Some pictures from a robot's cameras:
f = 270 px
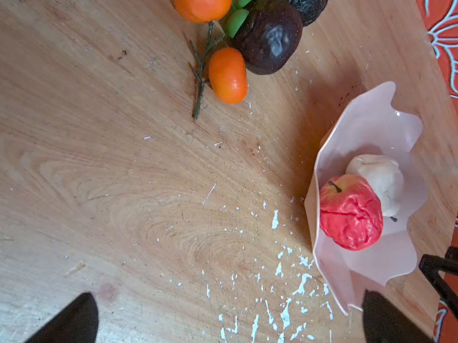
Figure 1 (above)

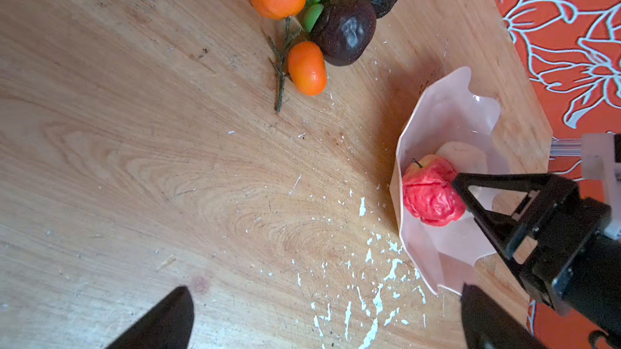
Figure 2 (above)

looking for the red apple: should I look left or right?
right

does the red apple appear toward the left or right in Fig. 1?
right

